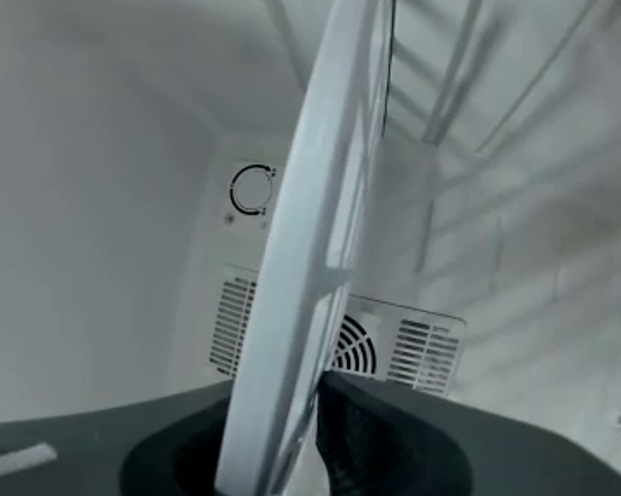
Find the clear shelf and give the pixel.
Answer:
(325,208)

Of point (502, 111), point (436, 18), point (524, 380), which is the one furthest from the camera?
point (524, 380)

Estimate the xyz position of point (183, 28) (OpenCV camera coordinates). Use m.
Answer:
(-0.067, -0.117, 0.107)

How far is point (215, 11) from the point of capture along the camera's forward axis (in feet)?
0.316

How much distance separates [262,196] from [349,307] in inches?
4.53

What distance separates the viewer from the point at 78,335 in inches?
5.20

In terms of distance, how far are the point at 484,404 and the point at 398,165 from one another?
0.218 metres

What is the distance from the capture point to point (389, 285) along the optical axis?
7.90 inches

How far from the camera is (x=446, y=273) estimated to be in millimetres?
194

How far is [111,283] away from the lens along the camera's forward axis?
15.5 cm

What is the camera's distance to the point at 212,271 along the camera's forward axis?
219 millimetres

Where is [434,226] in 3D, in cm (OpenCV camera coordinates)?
(9.9, -1.7, 19.7)

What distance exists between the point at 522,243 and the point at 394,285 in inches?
4.53

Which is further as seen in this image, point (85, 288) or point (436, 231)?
point (436, 231)

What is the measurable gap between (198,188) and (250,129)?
0.069 metres

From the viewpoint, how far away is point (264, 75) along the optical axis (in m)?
0.143

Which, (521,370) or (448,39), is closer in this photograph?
(448,39)

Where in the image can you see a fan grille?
[394, 340]

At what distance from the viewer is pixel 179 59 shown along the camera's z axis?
131 mm
